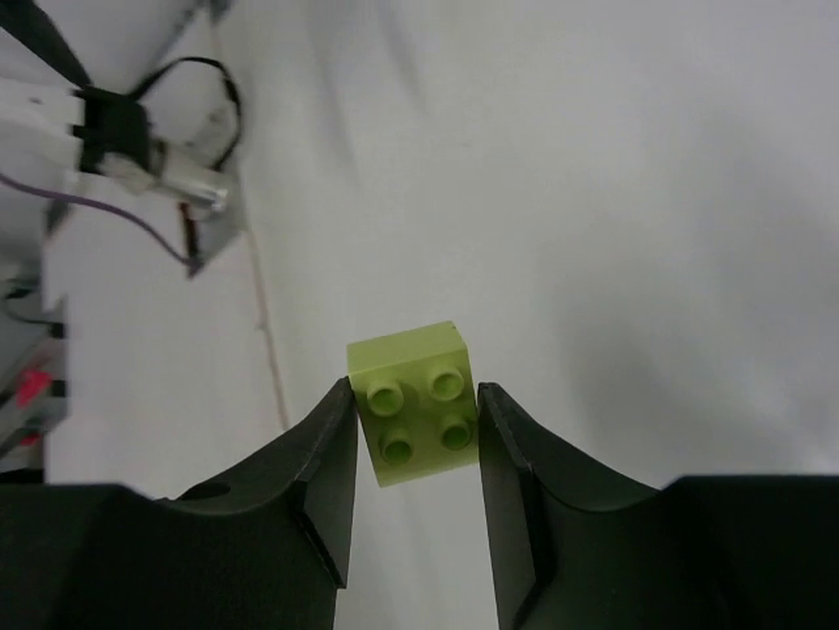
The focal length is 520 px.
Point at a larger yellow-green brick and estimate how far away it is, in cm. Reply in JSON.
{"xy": [412, 374], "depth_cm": 13.4}
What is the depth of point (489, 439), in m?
0.12
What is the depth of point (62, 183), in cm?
97.2
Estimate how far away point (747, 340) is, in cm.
29.2
